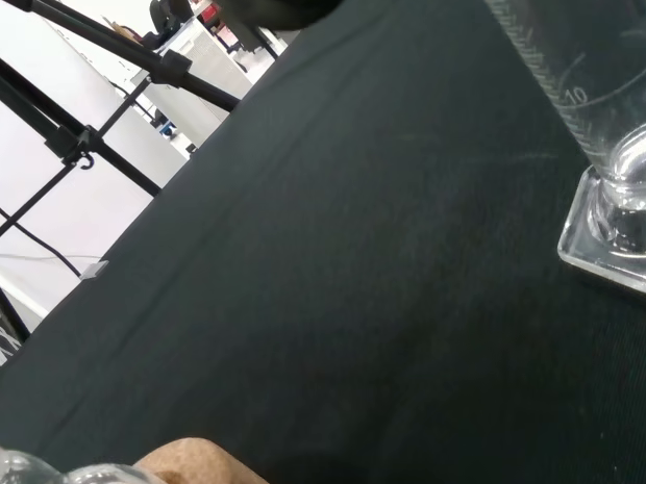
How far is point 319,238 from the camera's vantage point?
30.1 cm

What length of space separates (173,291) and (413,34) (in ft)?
0.776

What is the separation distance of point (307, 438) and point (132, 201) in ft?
7.335

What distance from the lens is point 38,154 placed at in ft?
6.937

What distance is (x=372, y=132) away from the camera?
35.6 cm

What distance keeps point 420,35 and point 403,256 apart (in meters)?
0.239

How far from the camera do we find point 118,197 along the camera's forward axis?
229.1 cm

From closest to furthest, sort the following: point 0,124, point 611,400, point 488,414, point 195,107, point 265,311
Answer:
point 611,400 → point 488,414 → point 265,311 → point 0,124 → point 195,107

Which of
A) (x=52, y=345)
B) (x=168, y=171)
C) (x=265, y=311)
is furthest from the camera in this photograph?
(x=168, y=171)

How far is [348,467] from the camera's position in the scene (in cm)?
17.6

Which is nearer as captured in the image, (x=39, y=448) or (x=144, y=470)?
(x=144, y=470)

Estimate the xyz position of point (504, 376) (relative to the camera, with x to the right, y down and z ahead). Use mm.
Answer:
(46, 34, 161)

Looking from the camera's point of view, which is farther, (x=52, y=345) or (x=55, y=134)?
(x=55, y=134)

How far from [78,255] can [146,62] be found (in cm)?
162.1

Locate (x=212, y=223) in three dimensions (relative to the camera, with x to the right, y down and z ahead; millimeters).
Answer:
(-78, -13, 446)

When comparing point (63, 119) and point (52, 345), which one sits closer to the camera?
point (52, 345)

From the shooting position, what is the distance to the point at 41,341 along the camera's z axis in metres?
0.538

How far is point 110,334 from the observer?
41.8cm

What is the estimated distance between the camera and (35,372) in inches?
18.86

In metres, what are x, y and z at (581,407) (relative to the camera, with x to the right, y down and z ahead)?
(0.056, 0.036, 0.140)

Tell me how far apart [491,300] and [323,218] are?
0.142m

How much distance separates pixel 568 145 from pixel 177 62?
60.8 centimetres

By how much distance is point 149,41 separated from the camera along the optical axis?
9.523ft
